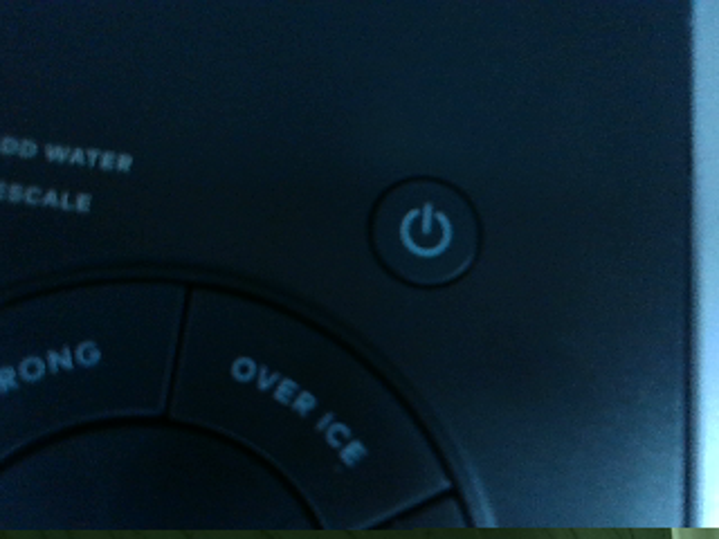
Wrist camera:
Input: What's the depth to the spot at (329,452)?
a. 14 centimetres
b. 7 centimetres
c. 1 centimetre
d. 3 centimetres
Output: b.
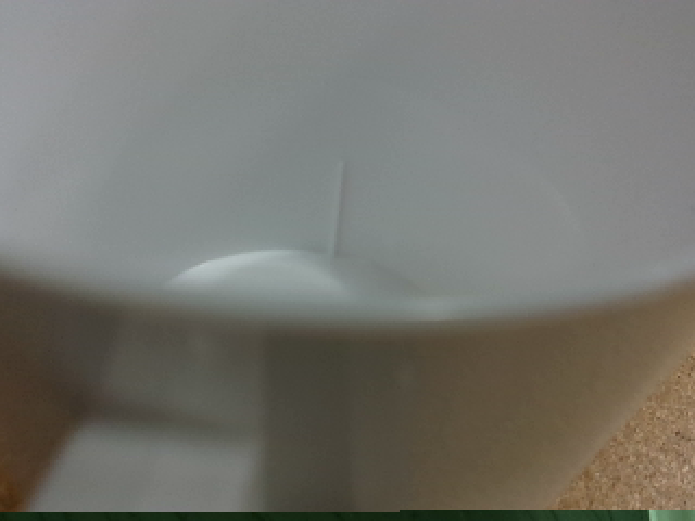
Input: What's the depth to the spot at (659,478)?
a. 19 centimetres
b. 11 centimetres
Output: a.
